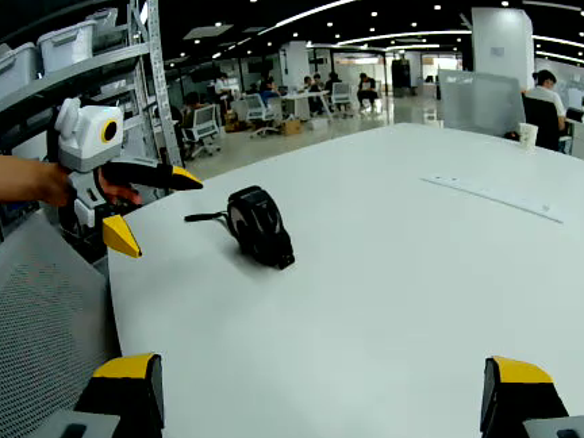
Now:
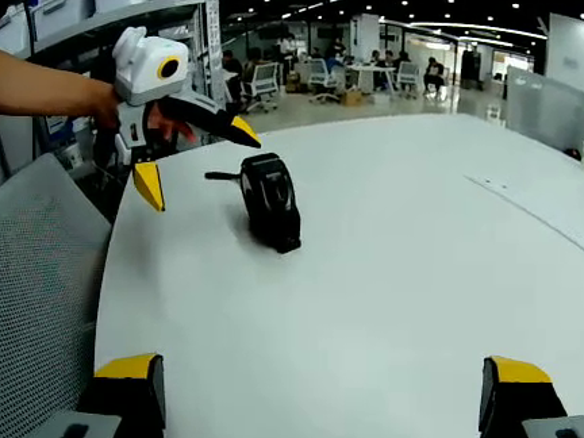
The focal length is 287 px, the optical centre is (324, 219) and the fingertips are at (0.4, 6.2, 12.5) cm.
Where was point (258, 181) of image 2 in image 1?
[250, 211]
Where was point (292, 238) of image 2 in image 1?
[286, 255]
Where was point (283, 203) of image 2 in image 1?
[273, 226]
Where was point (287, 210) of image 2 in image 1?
[276, 232]
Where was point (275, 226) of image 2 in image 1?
[269, 248]
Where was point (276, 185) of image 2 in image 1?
[267, 211]
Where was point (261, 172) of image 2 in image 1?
[250, 202]
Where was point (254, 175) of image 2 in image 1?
[244, 206]
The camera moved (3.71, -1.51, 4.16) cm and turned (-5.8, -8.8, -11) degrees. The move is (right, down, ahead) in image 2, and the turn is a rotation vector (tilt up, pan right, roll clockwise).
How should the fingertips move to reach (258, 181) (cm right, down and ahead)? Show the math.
Match in image 1: (250, 211)
Lens distortion: small
Without the rotation = (250, 211) rotated by (5.8, 8.8, 11) degrees = (300, 173)
Parallax in x = 300 - 258 = 42 px
Pixels from centre = 300 - 324 = -24 px
Depth = (focal length * move right - pixels from centre * move ahead) / parallax = (287 * 3.71 - (-24) * 4.16) / 42 = (1064.77 - (-99.84)) / 42 = 1164.61 / 42 = 27.7 cm
Right of the camera = (x - centre x) * depth / focal length = (258 - 324) * 27.7 / 287 = -6.4 cm
Down from the camera = (y - centre y) * depth / focal length = (181 - 219) * 27.7 / 287 = -3.7 cm
Offset = (right, down, depth) - fingertips = (-6.4, -3.7, 27.7) - (0.4, 6.2, 12.5) = (-6.8, -9.9, 15.2) cm
If I closed now, would that point be between the fingertips? no
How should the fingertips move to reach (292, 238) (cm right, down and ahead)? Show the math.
Match in image 1: (286, 255)
Lens distortion: small
Without the rotation = (286, 255) rotated by (5.8, 8.8, 11) degrees = (327, 222)
Parallax in x = 327 - 292 = 35 px
Pixels from centre = 327 - 324 = 3 px
Depth = (focal length * move right - pixels from centre * move ahead) / parallax = (287 * 3.71 - 3 * 4.16) / 35 = (1064.77 - 12.48) / 35 = 1052.29 / 35 = 30.1 cm
Right of the camera = (x - centre x) * depth / focal length = (292 - 324) * 30.1 / 287 = -3.4 cm
Down from the camera = (y - centre y) * depth / focal length = (238 - 219) * 30.1 / 287 = 2.0 cm
Offset = (right, down, depth) - fingertips = (-3.4, 2.0, 30.1) - (0.4, 6.2, 12.5) = (-3.8, -4.2, 17.6) cm
If I closed now, would that point be between the fingertips? no
